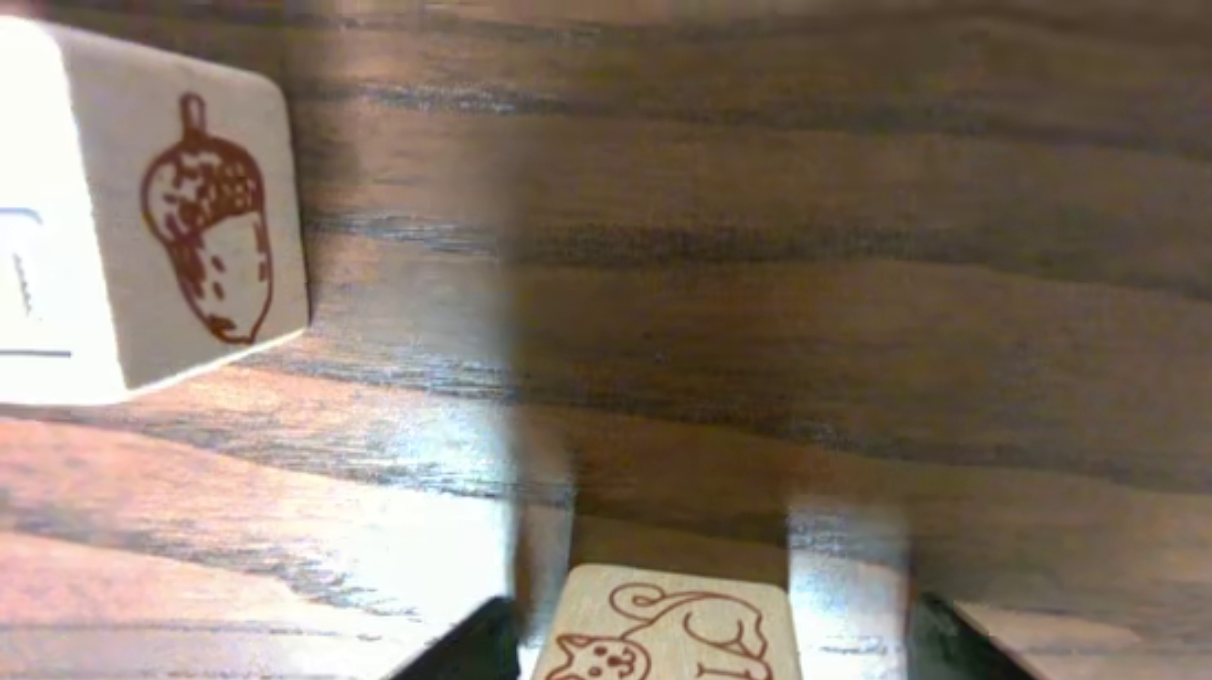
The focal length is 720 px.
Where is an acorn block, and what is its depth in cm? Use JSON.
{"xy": [135, 210], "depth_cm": 6.0}
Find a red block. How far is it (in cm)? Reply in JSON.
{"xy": [670, 661], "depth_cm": 7.9}
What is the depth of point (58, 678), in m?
0.103
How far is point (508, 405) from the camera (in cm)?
9.1
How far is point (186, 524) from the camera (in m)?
0.096
